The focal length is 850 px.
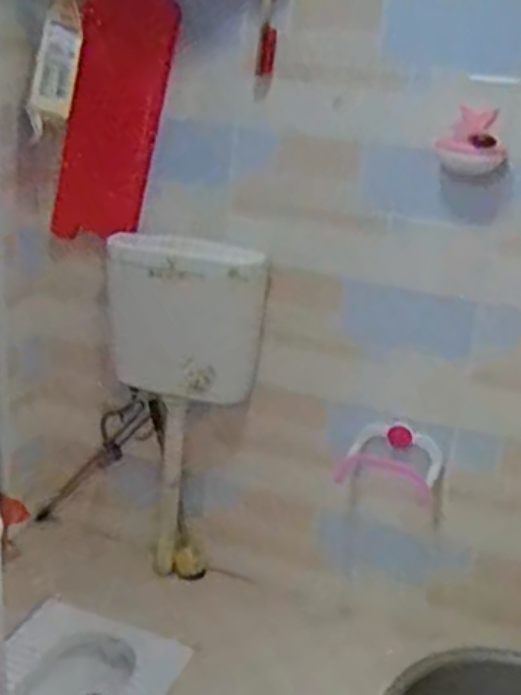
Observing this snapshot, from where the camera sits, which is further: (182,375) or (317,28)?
(182,375)

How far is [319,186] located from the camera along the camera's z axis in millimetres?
1861

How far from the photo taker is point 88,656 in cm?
188.2

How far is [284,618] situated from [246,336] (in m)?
0.700

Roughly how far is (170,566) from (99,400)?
0.460 meters

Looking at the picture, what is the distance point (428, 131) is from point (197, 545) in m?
1.116

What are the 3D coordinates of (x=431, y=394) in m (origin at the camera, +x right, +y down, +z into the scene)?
(0.375, 0.106, 1.887)

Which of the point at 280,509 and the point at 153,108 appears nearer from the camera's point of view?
the point at 153,108

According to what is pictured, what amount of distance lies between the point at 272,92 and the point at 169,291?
0.464 metres

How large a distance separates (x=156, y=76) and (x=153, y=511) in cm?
103.5

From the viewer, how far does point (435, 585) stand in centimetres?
194.6

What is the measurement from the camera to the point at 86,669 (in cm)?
186.9

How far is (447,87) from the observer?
5.793 feet

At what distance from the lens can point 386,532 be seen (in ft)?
6.463

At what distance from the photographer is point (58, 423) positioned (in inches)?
81.18

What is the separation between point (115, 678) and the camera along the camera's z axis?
6.018 feet

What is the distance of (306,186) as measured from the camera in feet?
6.131

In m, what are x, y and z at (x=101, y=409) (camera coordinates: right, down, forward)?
(-0.390, 0.152, 2.059)

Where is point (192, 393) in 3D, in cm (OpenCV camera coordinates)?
(-16.0, 10.9, 198.9)

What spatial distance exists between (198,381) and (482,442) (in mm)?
650
